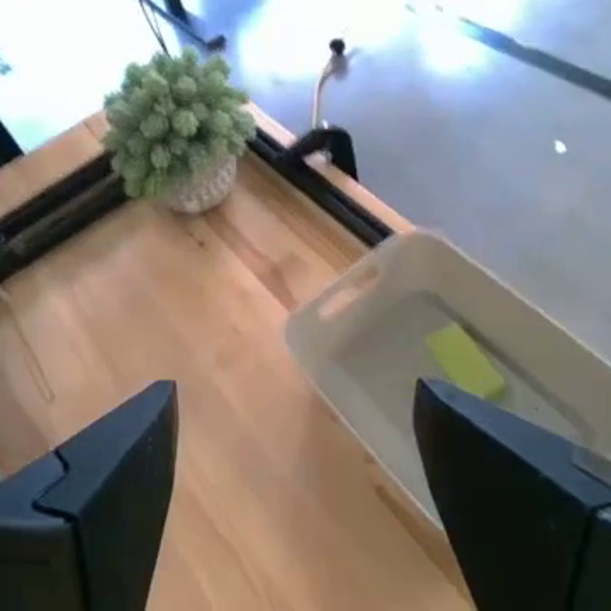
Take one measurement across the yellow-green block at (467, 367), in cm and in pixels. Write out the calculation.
True size ≈ 6.2 cm
Edge pixels: (438, 331), (491, 397)
Apparent size = √((491 - 438)² + (397 - 331)²) = 85 px
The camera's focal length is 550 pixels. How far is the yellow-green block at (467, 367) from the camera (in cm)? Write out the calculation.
Distance = focal length × true size / apparent size = 550 × 6.2 / 85 = 40.1 cm
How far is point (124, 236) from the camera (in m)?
0.586
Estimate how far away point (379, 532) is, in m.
0.374
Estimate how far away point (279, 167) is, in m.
0.571
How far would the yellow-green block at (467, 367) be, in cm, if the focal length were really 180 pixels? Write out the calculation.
Distance = focal length × true size / apparent size = 180 × 6.2 / 85 = 13.1 cm
